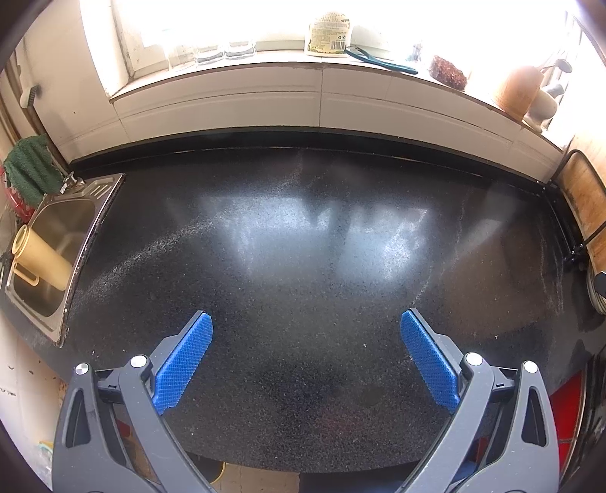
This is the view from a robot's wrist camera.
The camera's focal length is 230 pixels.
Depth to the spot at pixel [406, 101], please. 32.5 centimetres
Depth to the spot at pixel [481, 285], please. 28.4 centimetres
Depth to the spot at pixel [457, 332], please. 25.1 centimetres
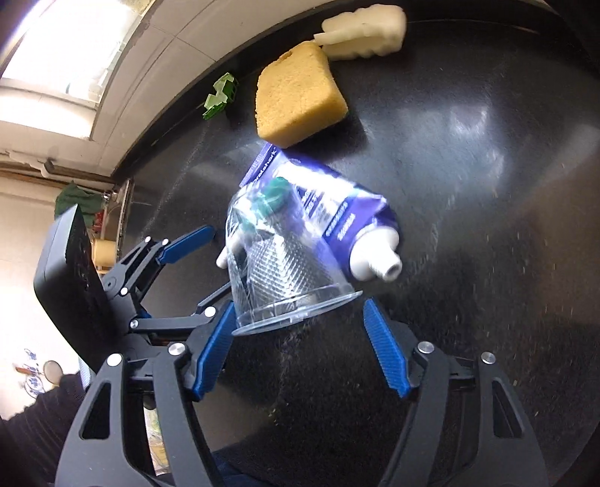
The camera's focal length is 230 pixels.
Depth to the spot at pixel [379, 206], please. 11.4 centimetres
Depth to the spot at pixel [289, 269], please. 11.1 centimetres
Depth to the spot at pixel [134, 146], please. 41.8 centimetres
